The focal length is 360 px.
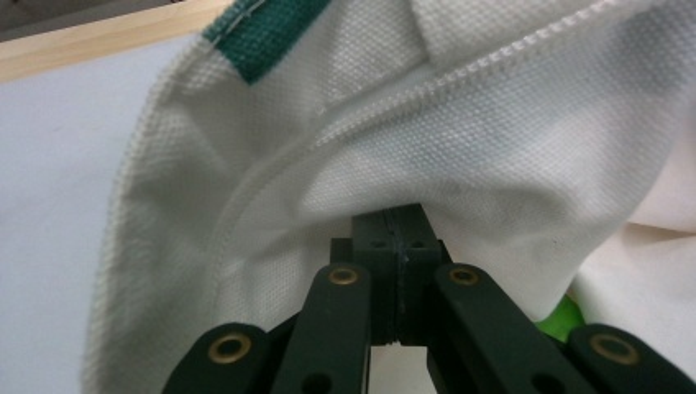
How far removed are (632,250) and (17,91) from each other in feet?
1.33

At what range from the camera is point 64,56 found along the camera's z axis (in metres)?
0.28

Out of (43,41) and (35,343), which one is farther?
(43,41)

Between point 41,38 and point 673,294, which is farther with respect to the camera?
point 41,38

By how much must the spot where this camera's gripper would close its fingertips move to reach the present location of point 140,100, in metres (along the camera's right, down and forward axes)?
(-0.158, -0.076, 0.139)

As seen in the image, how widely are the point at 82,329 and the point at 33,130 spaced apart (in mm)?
143

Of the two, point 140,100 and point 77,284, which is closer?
point 77,284

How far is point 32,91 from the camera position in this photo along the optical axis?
24.8cm

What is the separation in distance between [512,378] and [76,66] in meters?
0.33

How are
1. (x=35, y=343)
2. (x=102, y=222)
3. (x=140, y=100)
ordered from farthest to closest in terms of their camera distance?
(x=140, y=100) → (x=102, y=222) → (x=35, y=343)

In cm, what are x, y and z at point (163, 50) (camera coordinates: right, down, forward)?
(-14.5, -11.5, 27.7)

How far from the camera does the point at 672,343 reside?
0.17 metres

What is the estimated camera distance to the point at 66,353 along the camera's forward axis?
0.17m

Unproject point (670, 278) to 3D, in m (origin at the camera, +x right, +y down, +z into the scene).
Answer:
(0.171, 0.043, 0.188)

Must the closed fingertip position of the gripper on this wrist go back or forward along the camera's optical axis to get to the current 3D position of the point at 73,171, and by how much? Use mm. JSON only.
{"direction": "forward", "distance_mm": 110}

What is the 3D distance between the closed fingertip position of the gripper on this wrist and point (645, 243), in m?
0.18

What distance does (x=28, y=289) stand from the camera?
0.19 metres

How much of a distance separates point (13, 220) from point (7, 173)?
0.04m

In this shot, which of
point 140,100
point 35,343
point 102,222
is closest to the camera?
point 35,343

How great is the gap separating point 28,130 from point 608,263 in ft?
1.20

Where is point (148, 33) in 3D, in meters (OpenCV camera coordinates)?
(-0.170, -0.139, 0.301)

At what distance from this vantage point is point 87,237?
206 millimetres

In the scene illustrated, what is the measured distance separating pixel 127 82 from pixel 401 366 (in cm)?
26.6

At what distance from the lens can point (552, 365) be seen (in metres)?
0.05

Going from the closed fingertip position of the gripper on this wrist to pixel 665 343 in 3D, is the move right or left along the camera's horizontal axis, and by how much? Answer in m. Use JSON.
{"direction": "right", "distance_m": 0.146}

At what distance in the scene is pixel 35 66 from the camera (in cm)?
27.4

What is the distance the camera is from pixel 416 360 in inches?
7.02
